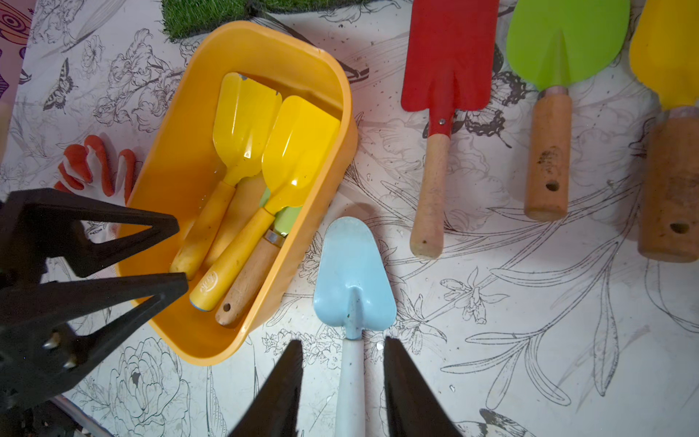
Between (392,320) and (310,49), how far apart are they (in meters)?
0.20

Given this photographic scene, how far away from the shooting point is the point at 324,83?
205 millimetres

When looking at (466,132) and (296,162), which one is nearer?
(466,132)

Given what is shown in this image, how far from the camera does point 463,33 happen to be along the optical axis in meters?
0.20

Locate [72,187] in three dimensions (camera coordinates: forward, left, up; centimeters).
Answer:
(33.0, 36.5, 3.3)

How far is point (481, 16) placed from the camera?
0.626 feet

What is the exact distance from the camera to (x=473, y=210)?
19.5cm

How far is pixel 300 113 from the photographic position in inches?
8.64

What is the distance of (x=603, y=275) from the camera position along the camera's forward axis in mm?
167

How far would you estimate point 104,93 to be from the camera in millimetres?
358

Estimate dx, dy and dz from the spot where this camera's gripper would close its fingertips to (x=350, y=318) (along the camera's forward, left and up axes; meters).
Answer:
(0.111, -0.006, -0.031)

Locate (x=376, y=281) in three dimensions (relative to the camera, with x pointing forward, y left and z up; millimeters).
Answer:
(203, -28, -52)

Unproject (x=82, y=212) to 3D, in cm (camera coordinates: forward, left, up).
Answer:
(16.5, 17.6, 0.1)

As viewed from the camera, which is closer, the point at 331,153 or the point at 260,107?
the point at 331,153

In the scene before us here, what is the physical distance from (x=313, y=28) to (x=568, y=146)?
0.802 ft

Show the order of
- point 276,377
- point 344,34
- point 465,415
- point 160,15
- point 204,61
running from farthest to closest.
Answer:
point 160,15 → point 344,34 → point 204,61 → point 465,415 → point 276,377

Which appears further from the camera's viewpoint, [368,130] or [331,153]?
[368,130]

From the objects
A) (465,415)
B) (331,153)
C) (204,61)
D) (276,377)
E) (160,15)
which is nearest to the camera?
(276,377)

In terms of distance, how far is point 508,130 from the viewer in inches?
7.55

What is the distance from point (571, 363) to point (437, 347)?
0.09 metres

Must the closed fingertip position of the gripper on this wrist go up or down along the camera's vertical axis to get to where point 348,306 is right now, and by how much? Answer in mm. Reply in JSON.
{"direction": "down", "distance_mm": 23}

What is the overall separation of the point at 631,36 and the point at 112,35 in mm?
592

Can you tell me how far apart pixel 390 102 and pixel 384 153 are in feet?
0.14

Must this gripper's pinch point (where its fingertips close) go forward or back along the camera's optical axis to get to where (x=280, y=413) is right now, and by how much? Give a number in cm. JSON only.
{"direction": "back", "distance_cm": 3.1}

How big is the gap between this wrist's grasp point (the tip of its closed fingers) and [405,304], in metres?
0.12

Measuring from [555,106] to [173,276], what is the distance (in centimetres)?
27.3

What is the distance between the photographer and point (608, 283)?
166 mm
